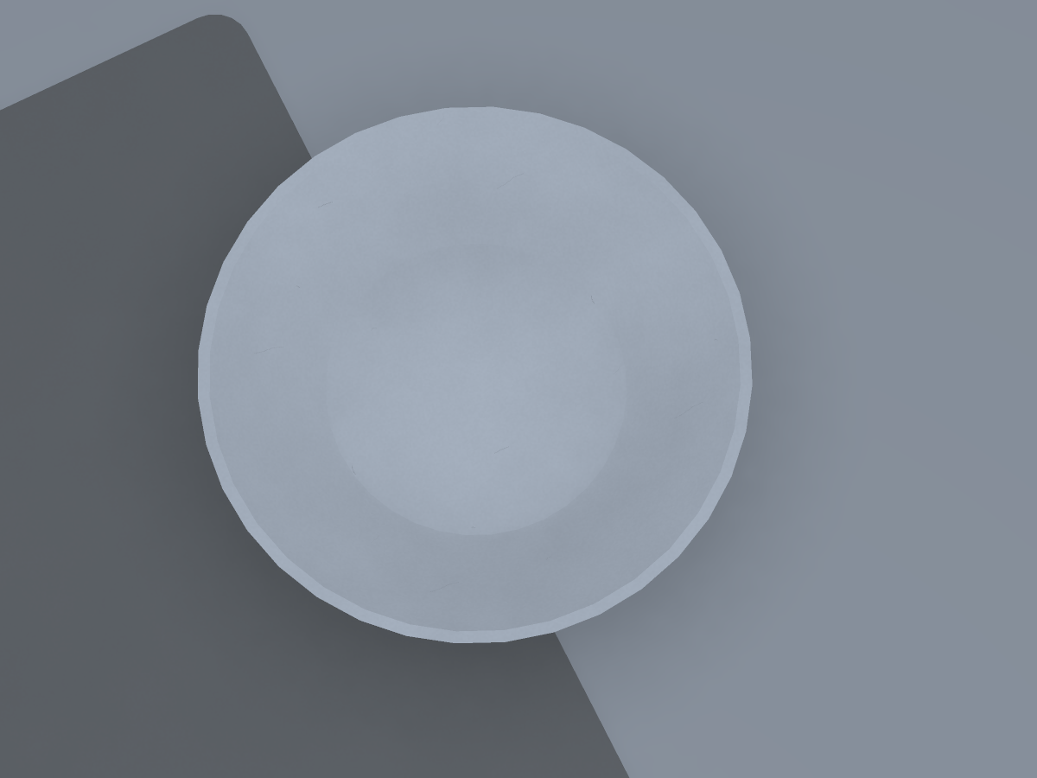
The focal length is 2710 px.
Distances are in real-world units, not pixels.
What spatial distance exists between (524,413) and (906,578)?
0.351 ft

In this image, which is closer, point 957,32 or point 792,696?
point 792,696

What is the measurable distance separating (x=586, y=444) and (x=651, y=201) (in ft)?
0.213

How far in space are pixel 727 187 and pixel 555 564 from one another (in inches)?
4.53

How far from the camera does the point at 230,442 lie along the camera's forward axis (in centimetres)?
68.4

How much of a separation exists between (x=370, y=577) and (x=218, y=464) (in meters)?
0.048

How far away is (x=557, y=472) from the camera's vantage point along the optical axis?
700mm

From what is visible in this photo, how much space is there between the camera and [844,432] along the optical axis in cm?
70.7

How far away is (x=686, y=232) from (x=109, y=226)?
154mm

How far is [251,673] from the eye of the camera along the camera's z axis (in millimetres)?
691

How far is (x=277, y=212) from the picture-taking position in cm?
69.8

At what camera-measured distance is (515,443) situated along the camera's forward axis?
27.63 inches

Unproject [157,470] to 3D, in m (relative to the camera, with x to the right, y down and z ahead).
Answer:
(-0.094, 0.021, 0.705)

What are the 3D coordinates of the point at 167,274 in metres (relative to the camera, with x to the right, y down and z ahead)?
(-0.093, -0.030, 0.718)

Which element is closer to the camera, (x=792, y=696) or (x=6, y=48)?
(x=792, y=696)

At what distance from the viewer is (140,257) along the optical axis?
0.719 metres

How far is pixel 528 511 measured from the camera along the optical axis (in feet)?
2.288

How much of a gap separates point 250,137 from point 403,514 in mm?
113

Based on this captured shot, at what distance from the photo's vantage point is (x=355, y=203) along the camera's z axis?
0.707 metres

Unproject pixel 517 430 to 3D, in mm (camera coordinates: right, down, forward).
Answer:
(0, 11, 703)
